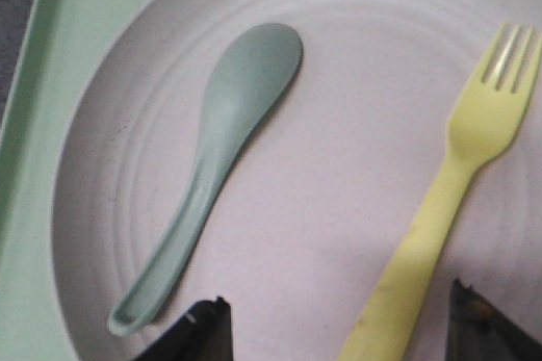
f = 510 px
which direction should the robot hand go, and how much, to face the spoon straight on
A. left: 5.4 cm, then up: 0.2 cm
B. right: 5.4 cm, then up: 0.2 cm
A
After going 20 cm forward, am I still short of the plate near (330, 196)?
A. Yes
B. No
B
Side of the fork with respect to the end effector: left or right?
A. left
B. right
B
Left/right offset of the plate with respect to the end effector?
Left: 0.2 cm.
